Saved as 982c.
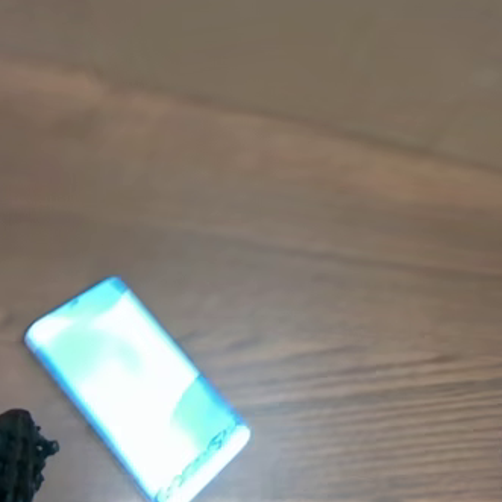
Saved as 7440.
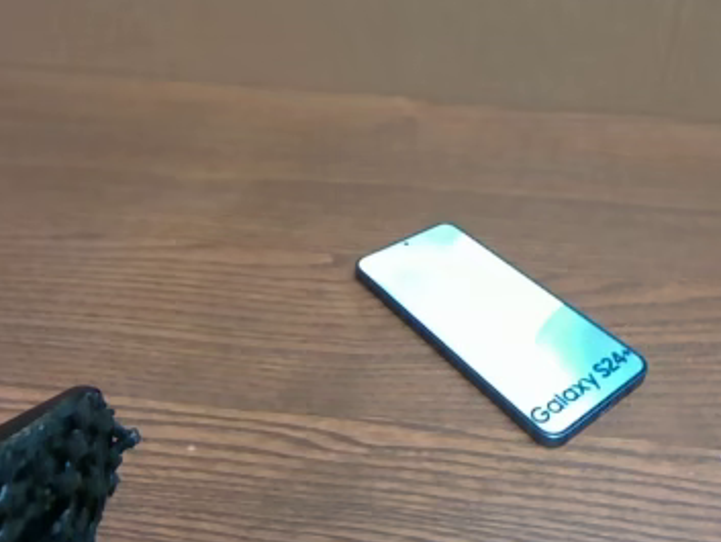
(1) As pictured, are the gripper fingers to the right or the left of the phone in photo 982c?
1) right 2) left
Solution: 1
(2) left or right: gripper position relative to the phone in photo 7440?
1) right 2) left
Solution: 2
